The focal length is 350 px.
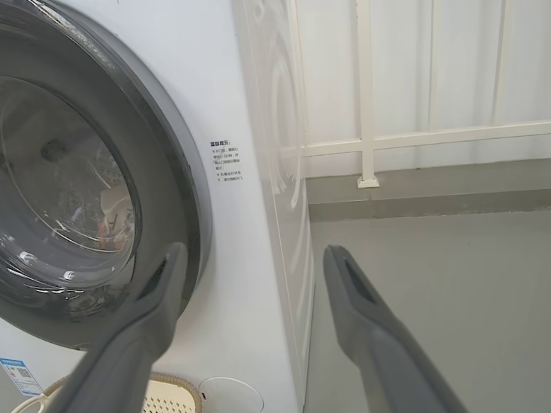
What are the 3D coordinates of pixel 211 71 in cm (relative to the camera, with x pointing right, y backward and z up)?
(-6.2, -33.0, 13.2)

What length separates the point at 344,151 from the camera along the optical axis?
113.3 cm

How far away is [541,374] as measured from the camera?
607 millimetres

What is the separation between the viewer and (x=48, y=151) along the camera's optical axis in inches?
19.20

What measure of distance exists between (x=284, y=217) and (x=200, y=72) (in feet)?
0.732

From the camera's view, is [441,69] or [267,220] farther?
[441,69]

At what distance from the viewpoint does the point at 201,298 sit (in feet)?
1.490

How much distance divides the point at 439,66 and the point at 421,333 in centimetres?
75.5

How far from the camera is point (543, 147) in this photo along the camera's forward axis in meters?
1.176

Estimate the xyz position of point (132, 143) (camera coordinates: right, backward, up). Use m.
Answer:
(-0.141, -0.331, 0.062)

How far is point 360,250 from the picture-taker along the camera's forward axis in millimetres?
1013

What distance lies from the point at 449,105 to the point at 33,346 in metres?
1.203

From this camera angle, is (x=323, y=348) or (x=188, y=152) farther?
(x=323, y=348)

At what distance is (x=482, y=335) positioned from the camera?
70.1cm

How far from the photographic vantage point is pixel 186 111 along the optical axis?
350 millimetres

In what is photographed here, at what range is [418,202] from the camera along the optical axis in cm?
111.5

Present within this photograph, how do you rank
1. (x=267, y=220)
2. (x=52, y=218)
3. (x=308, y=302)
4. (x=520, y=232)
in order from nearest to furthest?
(x=267, y=220), (x=52, y=218), (x=308, y=302), (x=520, y=232)

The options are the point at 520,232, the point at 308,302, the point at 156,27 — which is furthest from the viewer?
the point at 520,232

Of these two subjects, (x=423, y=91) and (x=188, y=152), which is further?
(x=423, y=91)

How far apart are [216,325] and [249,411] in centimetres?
16.8

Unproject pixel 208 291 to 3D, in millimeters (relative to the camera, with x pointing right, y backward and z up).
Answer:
(-87, -448, -110)

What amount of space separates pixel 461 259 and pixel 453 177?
14.37 inches

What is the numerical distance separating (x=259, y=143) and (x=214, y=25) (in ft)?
0.402
